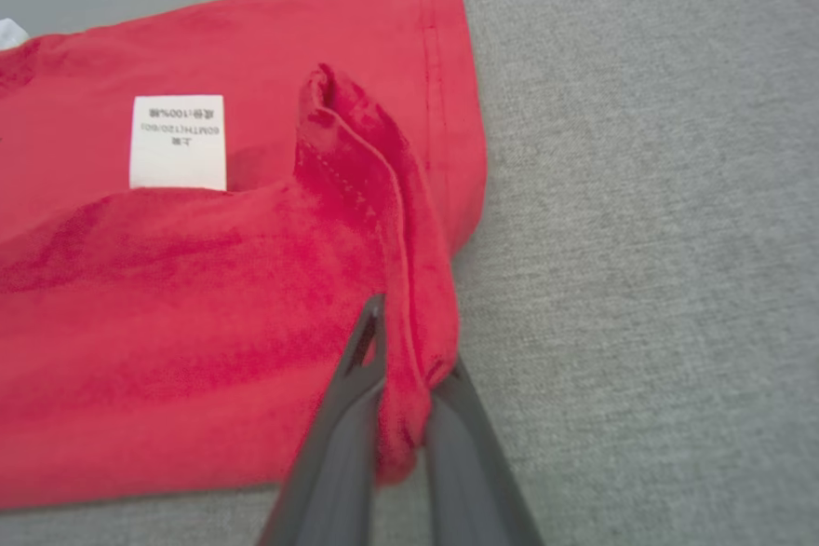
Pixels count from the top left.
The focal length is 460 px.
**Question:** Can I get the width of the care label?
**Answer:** 27 mm

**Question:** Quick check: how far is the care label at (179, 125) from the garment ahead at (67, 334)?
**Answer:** 69 mm

